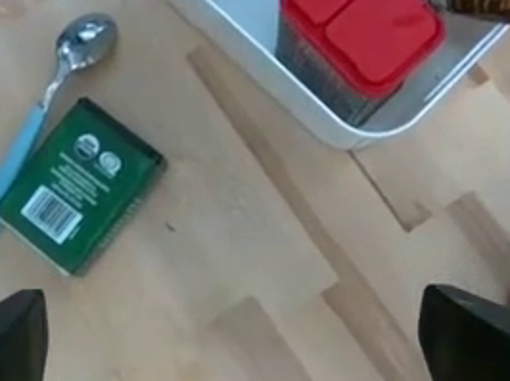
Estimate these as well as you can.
closest to lens, the green spice tin at pixel <89, 175> or the red box:
The red box
point-to-point distance the red box at pixel <361, 29>–the blue-handled spoon at pixel <89, 35>:
167mm
breadth of the green spice tin at pixel <89, 175>:
79mm
the blue-handled spoon at pixel <89, 35> distance from lens:
364mm
